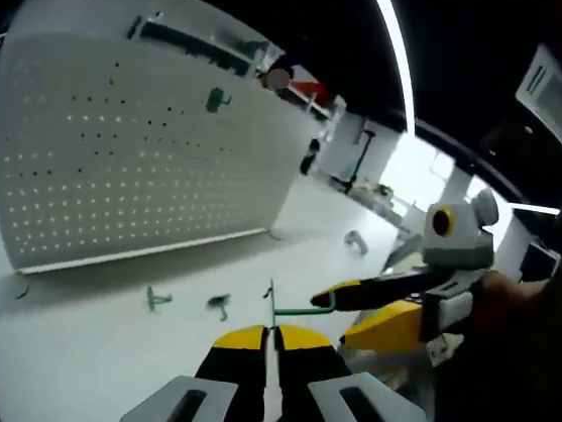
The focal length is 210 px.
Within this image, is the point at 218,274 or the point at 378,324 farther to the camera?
the point at 218,274

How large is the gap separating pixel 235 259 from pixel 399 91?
15.170ft

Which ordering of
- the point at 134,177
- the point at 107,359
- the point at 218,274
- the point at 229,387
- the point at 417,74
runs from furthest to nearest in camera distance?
the point at 417,74 → the point at 218,274 → the point at 134,177 → the point at 107,359 → the point at 229,387

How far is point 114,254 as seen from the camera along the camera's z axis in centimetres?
30.9

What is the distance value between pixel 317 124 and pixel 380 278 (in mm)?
512

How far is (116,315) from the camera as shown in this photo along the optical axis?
222 mm

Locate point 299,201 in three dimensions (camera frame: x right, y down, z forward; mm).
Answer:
(97, -51, 1147)

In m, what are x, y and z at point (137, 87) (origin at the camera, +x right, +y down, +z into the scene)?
(-0.195, -0.178, 0.213)

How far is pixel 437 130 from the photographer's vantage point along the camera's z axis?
12.466ft

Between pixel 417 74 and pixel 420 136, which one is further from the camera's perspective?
pixel 420 136

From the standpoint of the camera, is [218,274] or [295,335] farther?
[218,274]

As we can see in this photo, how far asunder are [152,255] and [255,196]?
11.58 inches

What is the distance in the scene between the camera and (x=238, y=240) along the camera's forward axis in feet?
1.857

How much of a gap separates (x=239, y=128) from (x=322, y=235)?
1.869ft

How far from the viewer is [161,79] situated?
0.768ft

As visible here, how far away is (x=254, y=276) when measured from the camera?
1.509 ft

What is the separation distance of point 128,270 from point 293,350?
1.222 feet

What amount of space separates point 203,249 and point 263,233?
23.5 centimetres

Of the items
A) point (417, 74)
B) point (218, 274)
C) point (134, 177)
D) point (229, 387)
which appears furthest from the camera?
point (417, 74)

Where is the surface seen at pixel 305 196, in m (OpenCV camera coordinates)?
(0.147, -0.089, 1.299)

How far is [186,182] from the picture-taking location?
37.1 centimetres

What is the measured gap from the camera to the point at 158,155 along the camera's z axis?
30.1cm

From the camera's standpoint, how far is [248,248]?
0.551 meters
